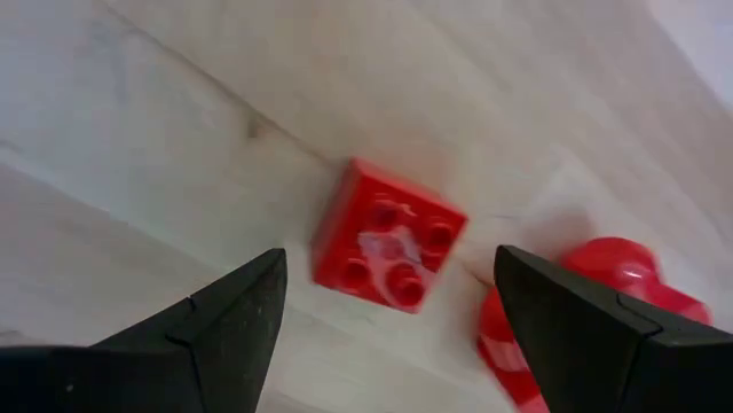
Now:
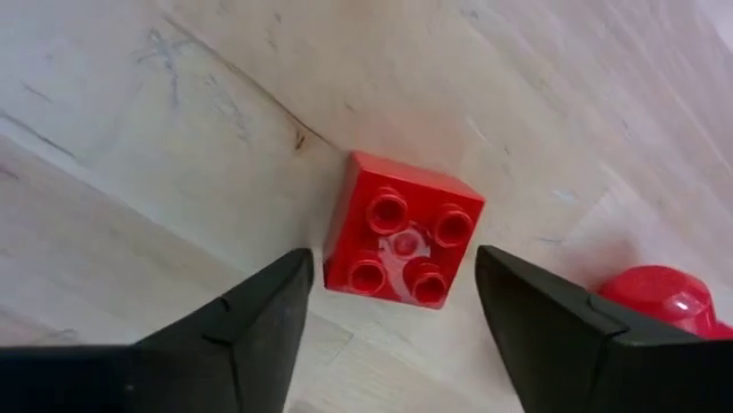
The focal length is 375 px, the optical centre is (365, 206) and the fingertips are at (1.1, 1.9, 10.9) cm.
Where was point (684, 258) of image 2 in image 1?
[631, 228]
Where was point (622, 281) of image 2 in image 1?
[578, 253]
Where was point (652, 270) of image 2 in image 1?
[606, 242]
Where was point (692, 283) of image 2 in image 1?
[643, 253]
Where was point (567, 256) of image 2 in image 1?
[523, 231]
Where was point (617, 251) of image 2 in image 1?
[573, 226]
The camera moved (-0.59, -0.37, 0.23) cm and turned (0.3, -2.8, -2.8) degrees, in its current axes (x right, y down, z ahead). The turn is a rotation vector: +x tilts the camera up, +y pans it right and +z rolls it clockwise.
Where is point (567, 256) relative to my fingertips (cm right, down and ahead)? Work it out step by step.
Match in image 1: (523, 231)
Lens distortion: small
Corrected for the turn = (523, 231) rotated by (-0.3, 2.8, 2.8) degrees = (544, 242)
Parallax in x = 544 - 567 = -23 px
Pixels from centre = 544 - 365 = 179 px
Depth = (focal length * move right - pixels from centre * move ahead) / parallax = (375 * (-0.59) - 179 * 0.23) / (-23) = (-221.25 - 41.17) / (-23) = -262.42 / (-23) = 11.4 cm
Right of the camera = (x - centre x) * depth / focal length = (567 - 365) * 11.4 / 375 = 6.1 cm
Down from the camera = (y - centre y) * depth / focal length = (256 - 206) * 11.4 / 375 = 1.5 cm
From the fingertips = (right, down, depth) - fingertips = (6.1, 1.5, 11.4) - (1.1, 1.9, 10.9) = (5.0, -0.4, 0.5) cm
Between the fingers? no
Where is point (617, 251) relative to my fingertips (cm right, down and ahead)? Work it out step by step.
Match in image 1: (573, 226)
Lens distortion: small
Corrected for the turn = (573, 226) rotated by (-0.3, 2.8, 2.8) degrees = (596, 239)
Parallax in x = 596 - 617 = -21 px
Pixels from centre = 596 - 365 = 231 px
Depth = (focal length * move right - pixels from centre * move ahead) / parallax = (375 * (-0.59) - 231 * 0.23) / (-21) = (-221.25 - 53.13) / (-21) = -274.38 / (-21) = 13.1 cm
Right of the camera: about 9.0 cm
Down from the camera: about 1.6 cm
From the fingertips = (right, down, depth) - fingertips = (9.0, 1.6, 13.1) - (1.1, 1.9, 10.9) = (7.9, -0.3, 2.2) cm
Between the fingers? no
